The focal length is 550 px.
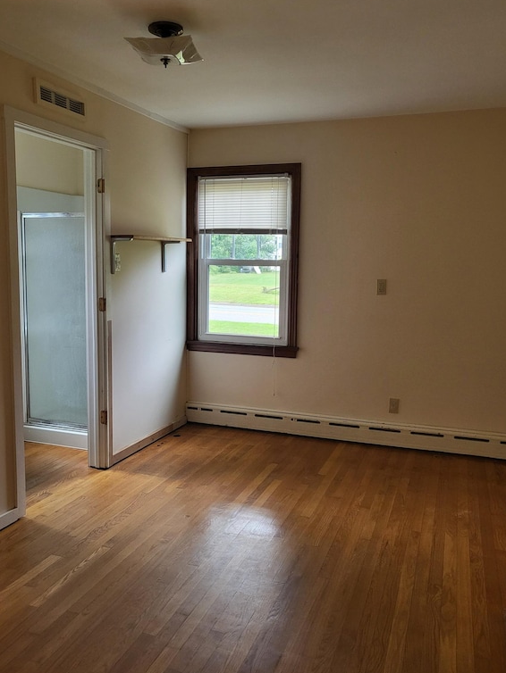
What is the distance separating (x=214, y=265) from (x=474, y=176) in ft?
7.01

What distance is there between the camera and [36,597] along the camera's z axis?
2.33 m

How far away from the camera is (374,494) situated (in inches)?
136

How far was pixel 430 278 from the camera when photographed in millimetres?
4129

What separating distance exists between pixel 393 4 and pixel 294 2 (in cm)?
41

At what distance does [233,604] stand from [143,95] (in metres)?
3.06

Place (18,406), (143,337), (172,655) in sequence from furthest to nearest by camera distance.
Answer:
(143,337), (18,406), (172,655)

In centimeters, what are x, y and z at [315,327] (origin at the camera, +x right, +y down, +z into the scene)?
(50, -8, 447)

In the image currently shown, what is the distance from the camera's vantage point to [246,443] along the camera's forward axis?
4.41 metres

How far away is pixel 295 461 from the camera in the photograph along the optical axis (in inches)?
159

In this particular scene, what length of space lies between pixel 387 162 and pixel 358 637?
3.23 metres

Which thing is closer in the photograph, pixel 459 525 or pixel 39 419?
pixel 459 525

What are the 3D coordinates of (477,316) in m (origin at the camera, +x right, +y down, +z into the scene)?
(1.64, -0.15, 4.05)

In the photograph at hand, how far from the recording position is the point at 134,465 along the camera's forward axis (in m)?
3.86

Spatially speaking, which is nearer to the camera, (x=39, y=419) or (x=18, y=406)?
(x=18, y=406)

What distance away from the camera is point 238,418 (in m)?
4.78

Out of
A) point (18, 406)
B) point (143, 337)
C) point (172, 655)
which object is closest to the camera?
point (172, 655)

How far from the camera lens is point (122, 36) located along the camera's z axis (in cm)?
261

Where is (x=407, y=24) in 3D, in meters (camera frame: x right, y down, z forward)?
(0.69, -1.40, 2.46)

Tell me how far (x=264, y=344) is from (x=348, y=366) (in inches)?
28.4

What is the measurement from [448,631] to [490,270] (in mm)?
2605

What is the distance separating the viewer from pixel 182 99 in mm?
3674

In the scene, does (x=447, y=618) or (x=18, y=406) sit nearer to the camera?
(x=447, y=618)
